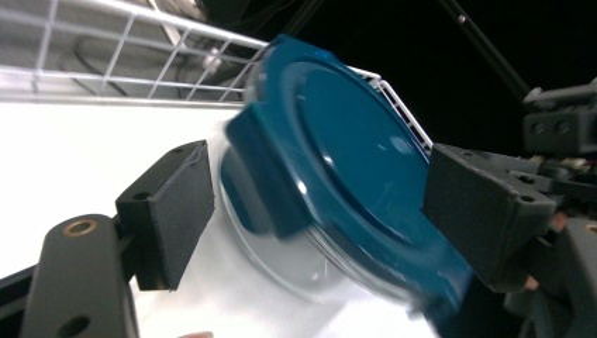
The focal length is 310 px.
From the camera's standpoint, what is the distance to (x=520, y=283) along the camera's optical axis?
85mm

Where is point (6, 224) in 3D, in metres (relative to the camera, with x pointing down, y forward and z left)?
(0.041, 0.224, 0.216)

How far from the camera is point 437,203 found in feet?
0.407

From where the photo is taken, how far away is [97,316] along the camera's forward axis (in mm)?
49

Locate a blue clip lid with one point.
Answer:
(338, 154)

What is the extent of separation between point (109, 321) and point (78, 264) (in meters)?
0.018

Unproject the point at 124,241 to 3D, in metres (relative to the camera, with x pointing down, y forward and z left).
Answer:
(0.018, 0.074, 0.042)

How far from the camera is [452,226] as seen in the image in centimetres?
10.8

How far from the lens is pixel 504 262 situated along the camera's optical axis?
8.3 centimetres

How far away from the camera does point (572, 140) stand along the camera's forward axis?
8.48 inches

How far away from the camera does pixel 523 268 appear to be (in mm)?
83

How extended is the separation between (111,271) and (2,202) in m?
0.255

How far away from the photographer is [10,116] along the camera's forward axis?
267 millimetres
